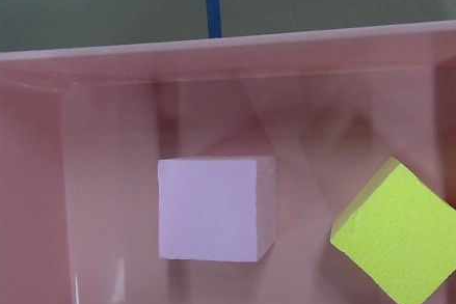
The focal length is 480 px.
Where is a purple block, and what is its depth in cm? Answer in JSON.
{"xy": [218, 205], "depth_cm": 28.7}
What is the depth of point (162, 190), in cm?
29.4
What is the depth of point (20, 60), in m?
0.273
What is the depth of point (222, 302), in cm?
35.5
